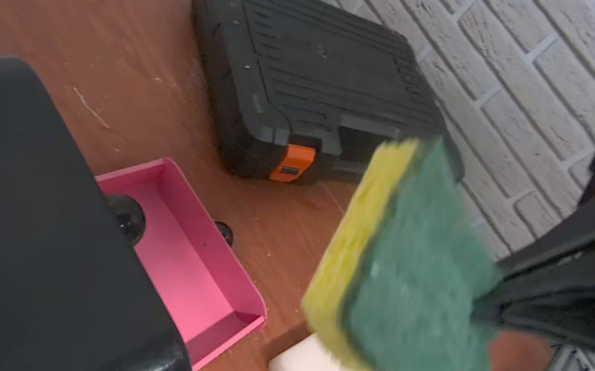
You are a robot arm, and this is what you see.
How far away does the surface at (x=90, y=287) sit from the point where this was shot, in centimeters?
Estimated at 18.1cm.
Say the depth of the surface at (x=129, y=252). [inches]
Close to 7.8in.
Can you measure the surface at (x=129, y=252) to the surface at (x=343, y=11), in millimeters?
Estimated: 579mm.
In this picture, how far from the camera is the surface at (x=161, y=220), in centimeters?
I'd estimate 43.1cm.
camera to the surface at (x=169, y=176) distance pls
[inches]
About 17.3in.
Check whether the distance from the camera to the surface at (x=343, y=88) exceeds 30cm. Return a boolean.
True
